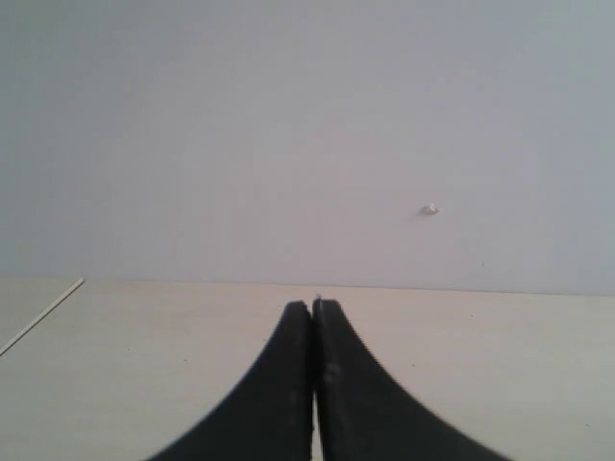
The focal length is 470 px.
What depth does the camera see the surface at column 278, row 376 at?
approximately 82 millimetres
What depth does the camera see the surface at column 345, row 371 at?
approximately 82 millimetres
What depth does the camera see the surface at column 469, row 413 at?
approximately 457 millimetres
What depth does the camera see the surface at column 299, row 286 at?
approximately 718 millimetres
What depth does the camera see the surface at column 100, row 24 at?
approximately 581 millimetres
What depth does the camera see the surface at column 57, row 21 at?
approximately 582 millimetres
